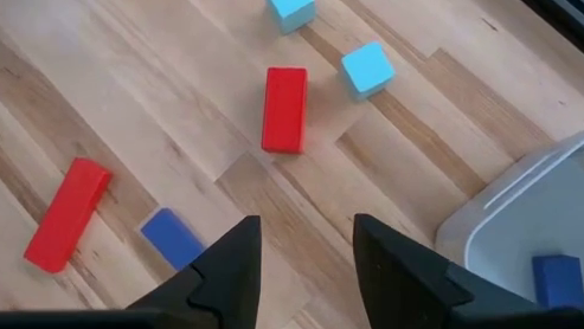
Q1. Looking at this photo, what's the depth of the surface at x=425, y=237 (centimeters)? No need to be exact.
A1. Close to 30 centimeters.

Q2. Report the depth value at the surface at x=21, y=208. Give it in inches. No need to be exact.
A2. The surface at x=21, y=208 sits about 12 inches away.

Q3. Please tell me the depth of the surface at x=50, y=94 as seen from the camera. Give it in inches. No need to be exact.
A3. Somewhere near 13 inches.

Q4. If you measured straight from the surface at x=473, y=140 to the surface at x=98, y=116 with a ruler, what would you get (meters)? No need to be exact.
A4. About 0.31 meters apart.

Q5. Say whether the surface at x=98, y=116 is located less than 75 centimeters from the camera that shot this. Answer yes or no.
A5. yes

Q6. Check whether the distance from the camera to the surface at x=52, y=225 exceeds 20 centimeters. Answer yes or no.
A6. yes

